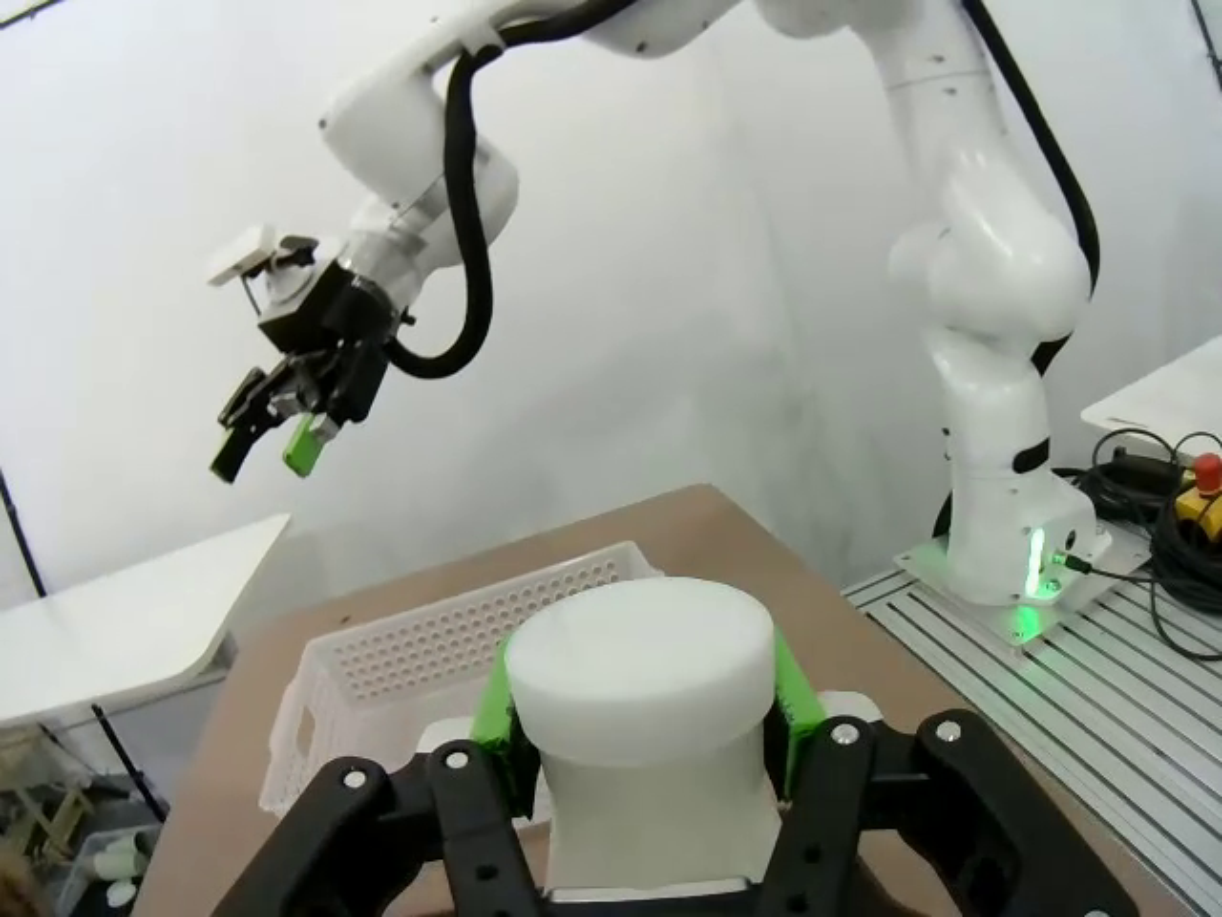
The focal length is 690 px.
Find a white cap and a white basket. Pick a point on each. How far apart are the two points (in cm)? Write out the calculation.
White cap: pixel (634, 673), depth ≈ 11.2 cm
White basket: pixel (367, 688), depth ≈ 53.6 cm
Gap in the image plane ≈ 25.6 cm
Depth gap = 53.6 − 11.2 = 42.4 cm
Total distance = √(gap in the image plane² + depth gap²) = √(25.6² + 42.4²) = 49.5 cm
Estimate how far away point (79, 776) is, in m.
1.42
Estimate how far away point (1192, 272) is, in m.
1.42
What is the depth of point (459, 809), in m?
0.09
